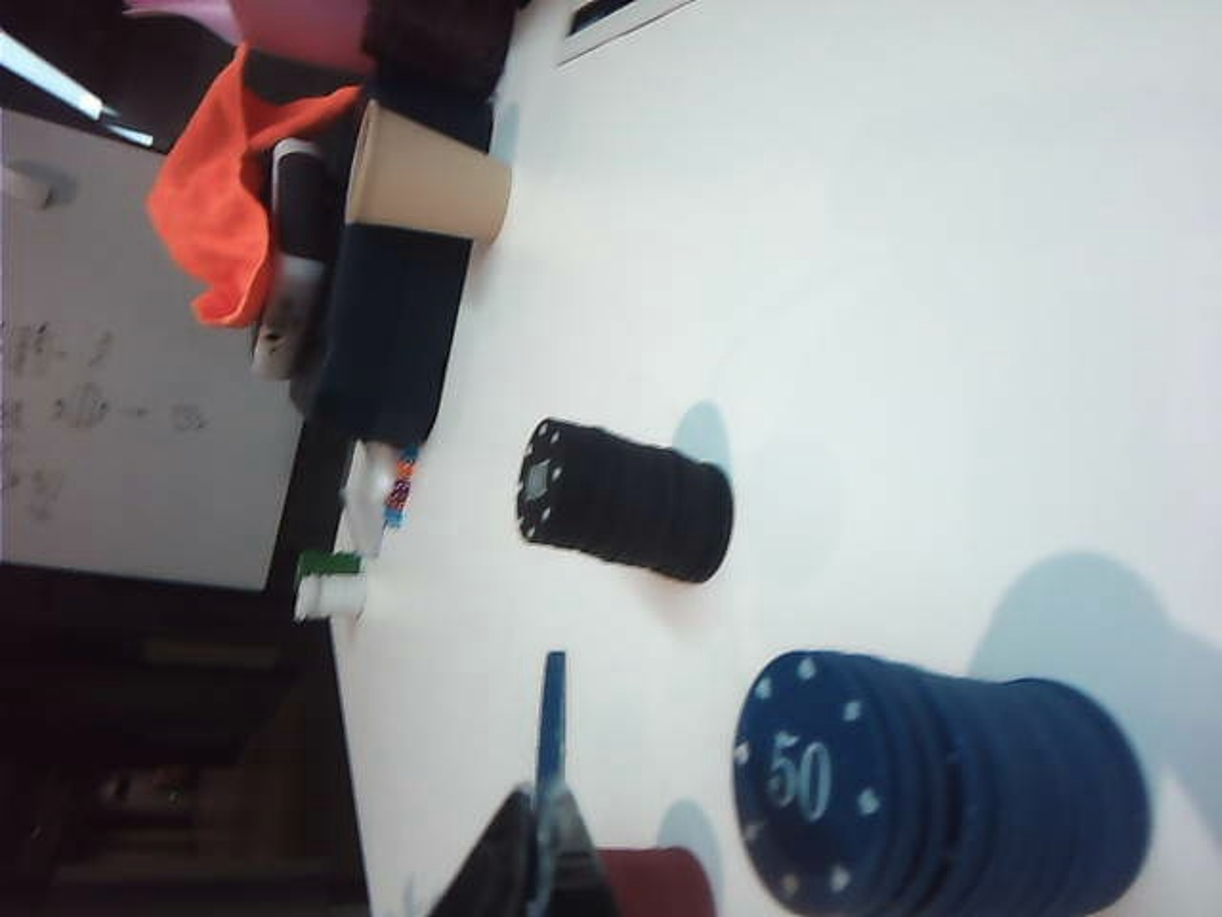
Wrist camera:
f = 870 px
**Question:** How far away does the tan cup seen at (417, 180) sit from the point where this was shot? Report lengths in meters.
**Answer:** 0.541

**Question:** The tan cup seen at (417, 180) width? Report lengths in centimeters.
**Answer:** 6.0

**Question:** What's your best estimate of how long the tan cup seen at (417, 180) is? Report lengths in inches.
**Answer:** 3.9

